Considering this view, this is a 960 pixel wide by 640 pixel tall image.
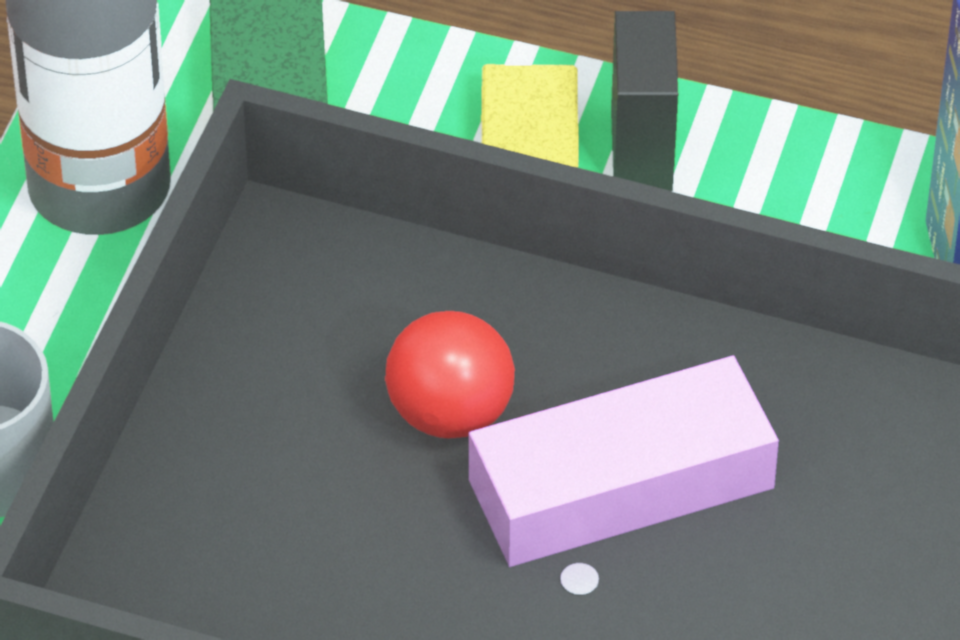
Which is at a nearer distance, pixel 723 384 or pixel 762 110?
pixel 723 384

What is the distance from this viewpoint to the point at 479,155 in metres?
2.562

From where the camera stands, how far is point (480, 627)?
95.75 inches

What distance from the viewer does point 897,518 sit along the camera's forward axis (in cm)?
248.2

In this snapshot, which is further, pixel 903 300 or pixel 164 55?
pixel 164 55

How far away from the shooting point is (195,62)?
2.712 metres

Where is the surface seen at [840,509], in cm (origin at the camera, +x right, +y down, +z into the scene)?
(20.7, 10.9, 248.6)

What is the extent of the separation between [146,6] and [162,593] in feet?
1.116

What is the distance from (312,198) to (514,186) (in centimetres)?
14.1

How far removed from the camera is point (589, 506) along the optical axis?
2.442 metres

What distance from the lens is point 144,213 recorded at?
262.2cm

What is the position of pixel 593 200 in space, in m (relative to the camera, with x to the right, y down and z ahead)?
(0.067, -0.070, 2.552)

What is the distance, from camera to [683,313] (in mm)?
2579

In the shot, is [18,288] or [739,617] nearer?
[739,617]

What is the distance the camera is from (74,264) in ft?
8.548

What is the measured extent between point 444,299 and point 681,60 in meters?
1.194

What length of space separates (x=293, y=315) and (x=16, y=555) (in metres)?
0.276
